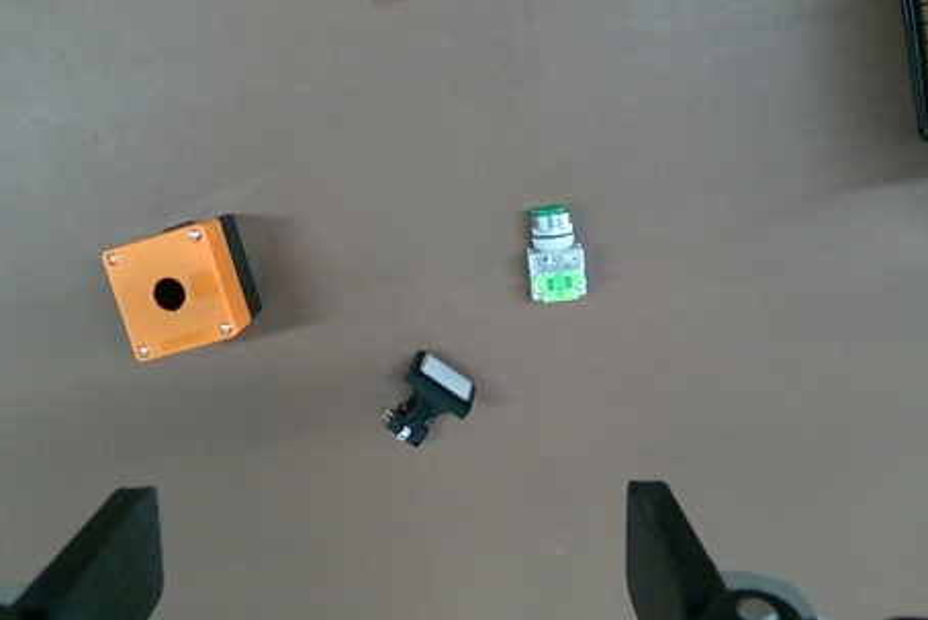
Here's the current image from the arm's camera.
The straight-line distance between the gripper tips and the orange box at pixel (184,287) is 37.9 cm.
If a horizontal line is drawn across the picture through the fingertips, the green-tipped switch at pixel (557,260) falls above it.
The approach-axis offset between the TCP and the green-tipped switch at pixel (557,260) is 37.3 cm.
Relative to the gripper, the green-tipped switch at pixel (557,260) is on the right.
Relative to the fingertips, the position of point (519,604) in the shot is lower.
